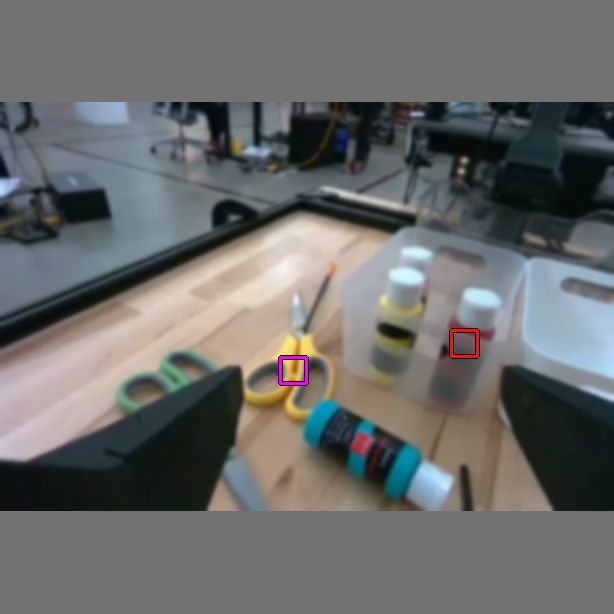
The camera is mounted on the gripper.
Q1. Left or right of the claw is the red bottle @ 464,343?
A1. Right.

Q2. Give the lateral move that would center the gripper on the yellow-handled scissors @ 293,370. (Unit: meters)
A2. Roughly 0.052 metres left.

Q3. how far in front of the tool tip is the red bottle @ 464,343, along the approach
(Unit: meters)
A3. Still 0.148 metres.

